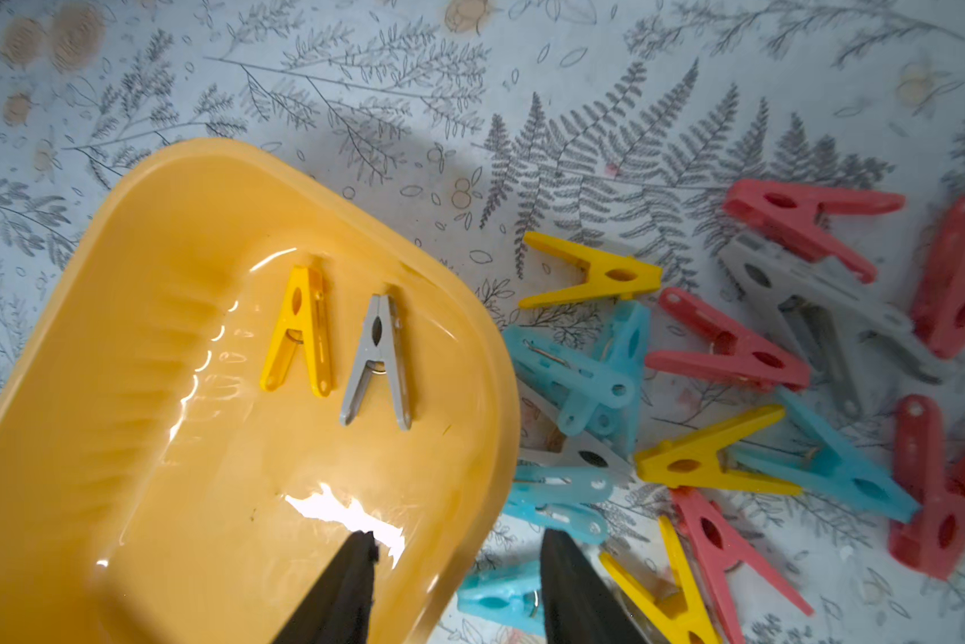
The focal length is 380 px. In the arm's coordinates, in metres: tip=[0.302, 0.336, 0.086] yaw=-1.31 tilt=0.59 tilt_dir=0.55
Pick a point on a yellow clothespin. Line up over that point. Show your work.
Yellow clothespin: at (297, 331)
Going straight down, the gripper lands at: (465, 536)
Offset right in the image ≈ -0.088 m
Offset up in the image ≈ 0.059 m
Image right, in the arm's axes = (cos(yaw), sin(yaw)) = (cos(-1.31), sin(-1.31)) = (0.258, -0.966)
Image up, in the arm's axes = (-sin(yaw), cos(yaw)) = (0.966, 0.258)
Move = offset right × image right + offset up × image up = -0.088 × (0.258, -0.966) + 0.059 × (0.966, 0.258) = (0.034, 0.100) m
New position = tip + move = (0.302, 0.336) + (0.034, 0.100) = (0.336, 0.436) m
Distance to move = √(0.034² + 0.100²) = 0.106 m
Lined up already (within 0.02 m)? 0.106 ≥ 0.02, so no
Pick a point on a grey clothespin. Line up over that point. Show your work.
Grey clothespin: at (381, 362)
Going straight down, the gripper lands at: (465, 536)
Offset right in the image ≈ -0.047 m
Offset up in the image ≈ 0.046 m
Image right, in the arm's axes = (cos(yaw), sin(yaw)) = (cos(-1.31), sin(-1.31)) = (0.258, -0.966)
Image up, in the arm's axes = (-sin(yaw), cos(yaw)) = (0.966, 0.258)
Move = offset right × image right + offset up × image up = -0.047 × (0.258, -0.966) + 0.046 × (0.966, 0.258) = (0.032, 0.057) m
New position = tip + move = (0.302, 0.336) + (0.032, 0.057) = (0.334, 0.393) m
Distance to move = √(0.032² + 0.057²) = 0.065 m
Lined up already (within 0.02 m)? 0.065 ≥ 0.02, so no
